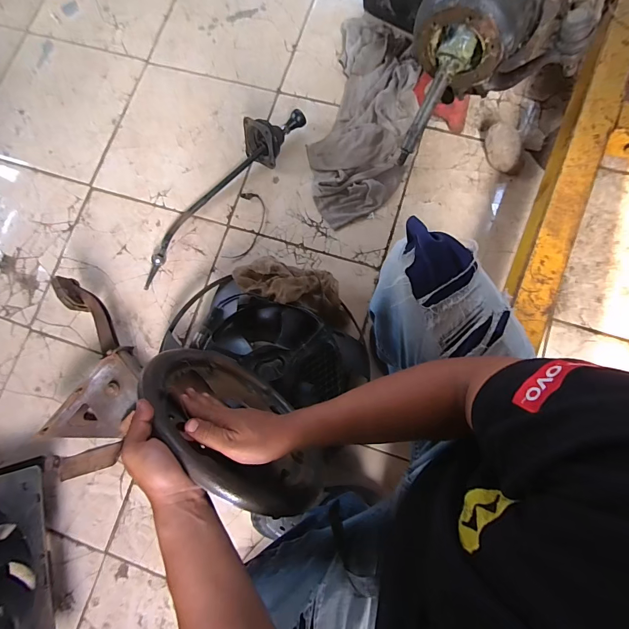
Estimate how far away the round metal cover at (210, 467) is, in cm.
50.0
